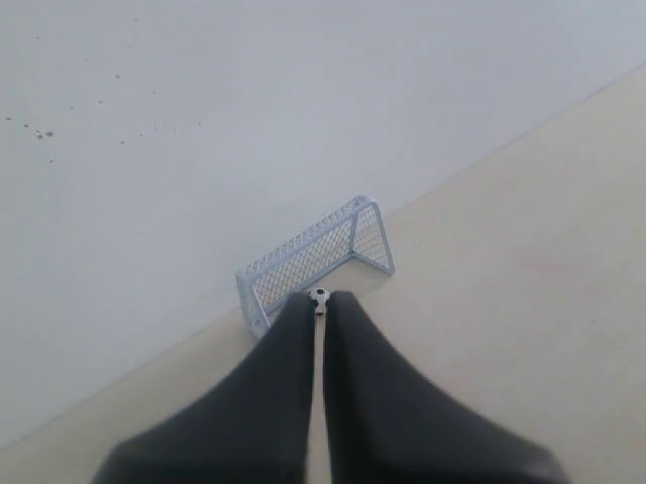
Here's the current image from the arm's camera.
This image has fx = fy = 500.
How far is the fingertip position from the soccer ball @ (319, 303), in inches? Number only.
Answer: 0.5
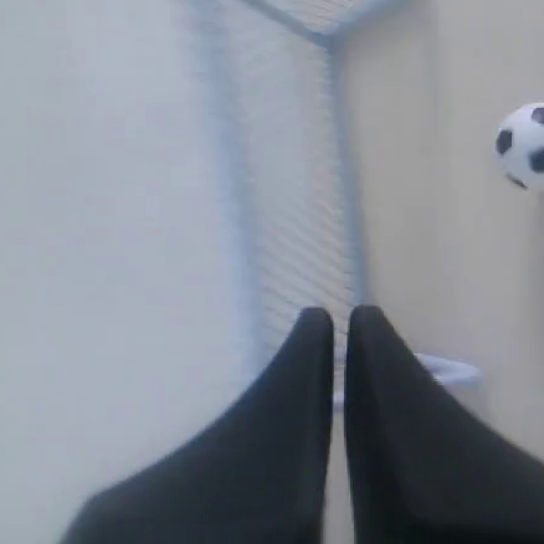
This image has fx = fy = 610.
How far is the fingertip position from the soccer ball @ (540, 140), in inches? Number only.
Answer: 7.0
